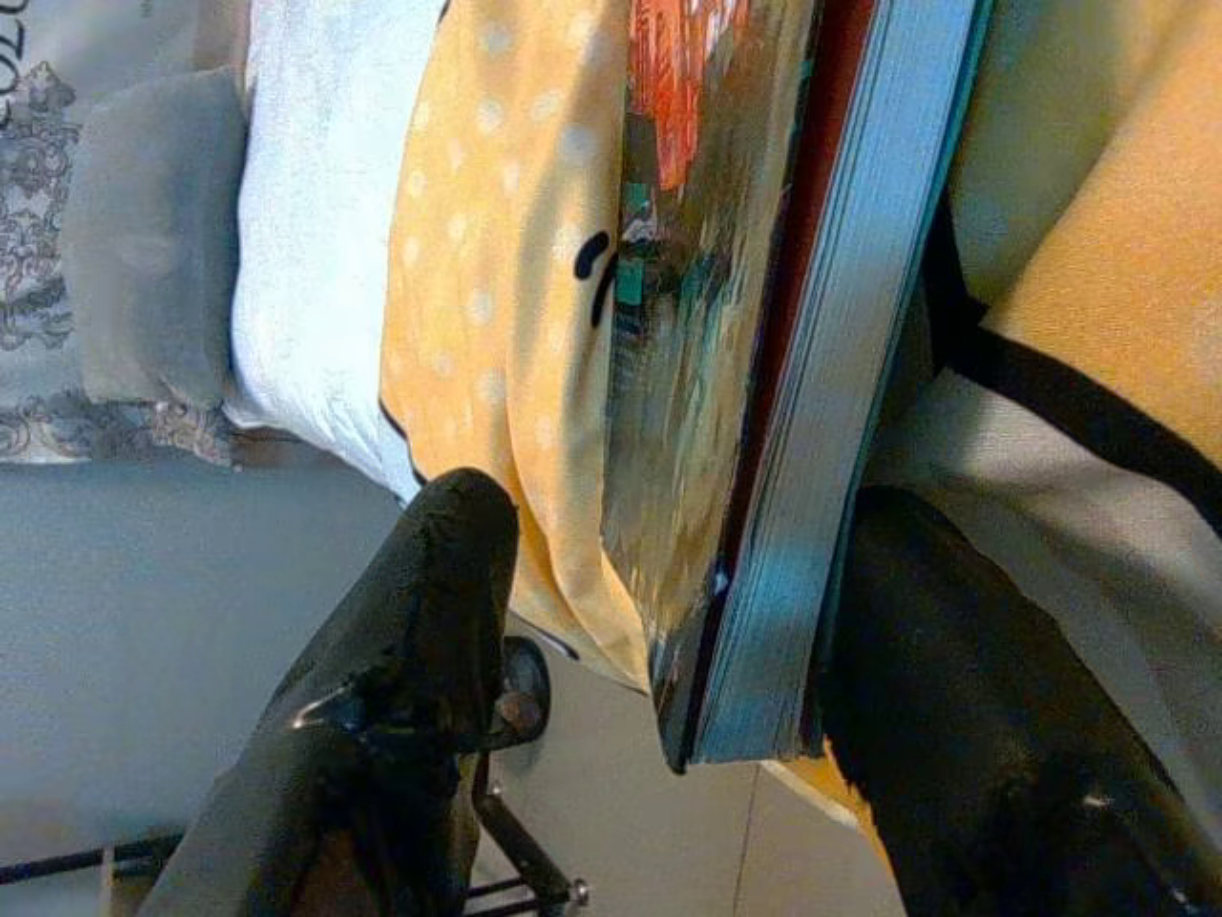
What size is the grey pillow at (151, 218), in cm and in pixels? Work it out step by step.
Actual span ≈ 37.5 cm
Opposite edges: (140, 399), (160, 79)
Apparent span = sqrt((160 - 140)^2 + (399 - 79)^2) = 321 px
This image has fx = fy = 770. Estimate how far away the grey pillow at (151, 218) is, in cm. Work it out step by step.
Depth = focal length * actual span / apparent span = 770 * 37.5 / 321 = 90.0 cm
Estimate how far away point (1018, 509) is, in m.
0.093
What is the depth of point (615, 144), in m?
0.210
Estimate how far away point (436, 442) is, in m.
0.318
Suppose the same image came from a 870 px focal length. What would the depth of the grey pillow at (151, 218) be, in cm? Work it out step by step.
Depth = focal length * actual span / apparent span = 870 * 37.5 / 321 = 101.6 cm
